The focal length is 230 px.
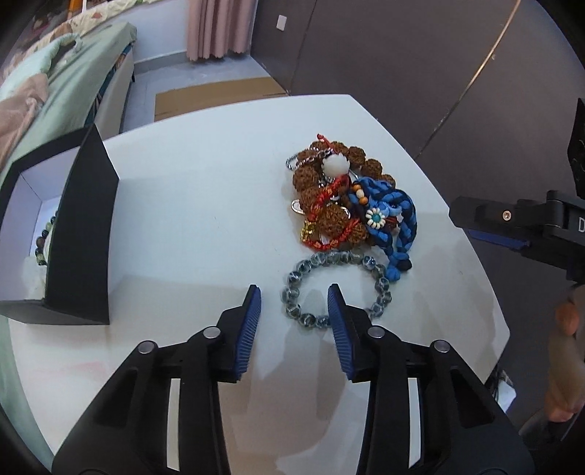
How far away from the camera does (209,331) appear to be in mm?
77

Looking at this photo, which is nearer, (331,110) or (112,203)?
(112,203)

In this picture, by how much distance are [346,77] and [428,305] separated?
2.674 feet

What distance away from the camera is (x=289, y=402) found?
4.01 inches

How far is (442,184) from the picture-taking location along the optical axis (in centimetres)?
50.1

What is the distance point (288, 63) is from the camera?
0.92 m

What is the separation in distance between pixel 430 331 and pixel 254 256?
141 mm

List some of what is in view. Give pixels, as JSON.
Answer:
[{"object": "open black cardboard box", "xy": [80, 233]}, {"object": "braided blue fabric bracelet", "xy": [402, 233]}]

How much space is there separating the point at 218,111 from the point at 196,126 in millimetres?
32

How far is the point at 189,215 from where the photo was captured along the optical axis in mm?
142

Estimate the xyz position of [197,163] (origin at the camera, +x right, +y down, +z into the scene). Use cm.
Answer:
(-7.6, -5.7, 16.2)

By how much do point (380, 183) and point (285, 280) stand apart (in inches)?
3.83

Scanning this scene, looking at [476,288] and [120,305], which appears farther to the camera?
[476,288]

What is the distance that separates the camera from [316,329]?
126mm

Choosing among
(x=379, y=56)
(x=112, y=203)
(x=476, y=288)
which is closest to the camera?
(x=112, y=203)

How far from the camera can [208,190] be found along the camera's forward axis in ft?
0.50

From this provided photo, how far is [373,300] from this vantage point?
14.0 centimetres

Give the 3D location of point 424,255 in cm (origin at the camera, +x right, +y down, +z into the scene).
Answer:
(11.0, 1.8, 16.4)
